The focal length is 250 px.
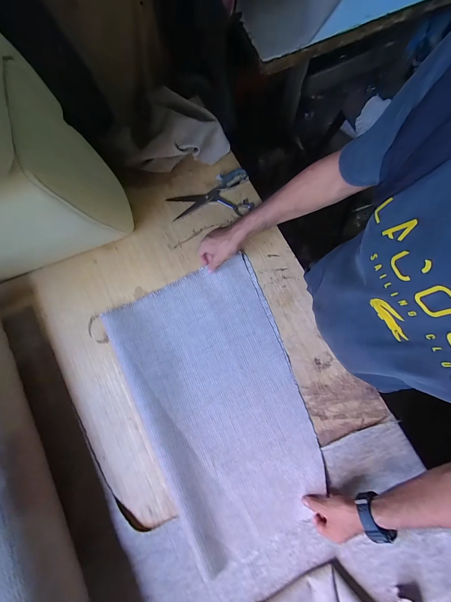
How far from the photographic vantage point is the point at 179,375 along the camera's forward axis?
0.608 metres

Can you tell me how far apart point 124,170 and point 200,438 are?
73.0 centimetres

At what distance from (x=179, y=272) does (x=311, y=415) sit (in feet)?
1.592

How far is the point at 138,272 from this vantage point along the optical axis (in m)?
0.667

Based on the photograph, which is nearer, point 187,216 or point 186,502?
point 186,502

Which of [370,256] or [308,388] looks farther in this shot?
[308,388]

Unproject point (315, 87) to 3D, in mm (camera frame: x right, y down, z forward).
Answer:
(554, -1306, 1503)

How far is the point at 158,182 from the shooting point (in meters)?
0.711

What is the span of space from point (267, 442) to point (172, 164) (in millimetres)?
772

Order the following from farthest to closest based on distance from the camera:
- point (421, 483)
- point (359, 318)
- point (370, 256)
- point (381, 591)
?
1. point (381, 591)
2. point (421, 483)
3. point (359, 318)
4. point (370, 256)

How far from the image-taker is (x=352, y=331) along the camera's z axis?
391 mm

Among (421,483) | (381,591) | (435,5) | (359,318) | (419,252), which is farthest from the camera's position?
(435,5)

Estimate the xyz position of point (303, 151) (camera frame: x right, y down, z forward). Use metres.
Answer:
(0.469, -0.899, 1.473)

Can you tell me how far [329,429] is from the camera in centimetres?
57.5

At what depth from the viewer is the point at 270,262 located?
2.133 feet

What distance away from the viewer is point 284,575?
0.524m

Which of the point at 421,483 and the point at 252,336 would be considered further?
the point at 252,336

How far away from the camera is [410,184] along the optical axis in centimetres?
23.4

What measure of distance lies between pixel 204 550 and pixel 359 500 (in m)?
0.352

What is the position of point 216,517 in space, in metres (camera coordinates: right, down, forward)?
(-0.021, 0.485, 0.551)

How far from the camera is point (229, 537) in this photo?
542mm

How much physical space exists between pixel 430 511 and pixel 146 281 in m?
0.705

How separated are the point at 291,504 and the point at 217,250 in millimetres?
589
